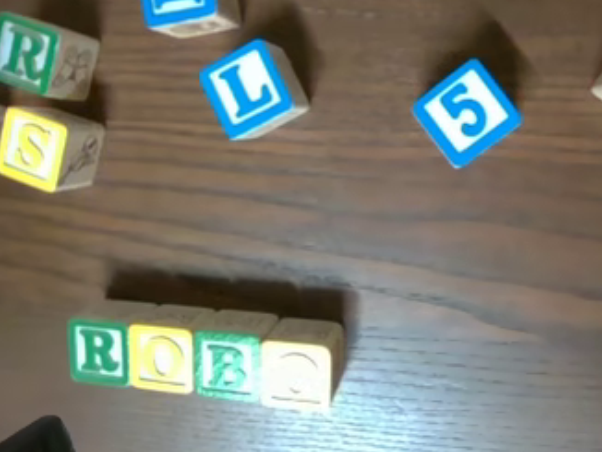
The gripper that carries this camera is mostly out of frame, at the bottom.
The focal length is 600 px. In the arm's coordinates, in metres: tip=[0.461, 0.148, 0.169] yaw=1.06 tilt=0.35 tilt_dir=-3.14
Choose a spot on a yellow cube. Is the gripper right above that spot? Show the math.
Yellow cube: pixel (48, 150)
Where the gripper would land: (413, 262)
Error right in the image ≈ -0.154 m
Error up in the image ≈ 0.049 m
Image right, in the arm's axes = (cos(yaw), sin(yaw)) = (cos(1.06), sin(1.06)) = (0.489, 0.872)
Image up, in the arm's axes = (-sin(yaw), cos(yaw)) = (-0.872, 0.489)
Move = error right * image right + error up * image up = -0.154 * (0.489, 0.872) + 0.049 * (-0.872, 0.489) = (-0.118, -0.110) m
Target = tip + move = (0.461, 0.148) + (-0.118, -0.110) = (0.343, 0.038) m
Length of the move = sqrt((-0.118)^2 + (-0.110)^2) = 0.161 m
Lined up (within 0.02 m)? 0.161 >= 0.02, so no
